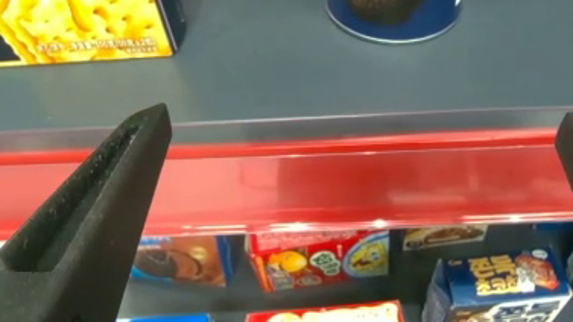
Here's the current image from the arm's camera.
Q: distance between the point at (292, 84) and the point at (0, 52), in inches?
5.4
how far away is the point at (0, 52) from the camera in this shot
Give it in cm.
24.1
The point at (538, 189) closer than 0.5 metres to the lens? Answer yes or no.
Yes
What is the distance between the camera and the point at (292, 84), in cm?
22.5
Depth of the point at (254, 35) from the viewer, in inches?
9.8
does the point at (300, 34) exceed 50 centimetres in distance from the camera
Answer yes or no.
No
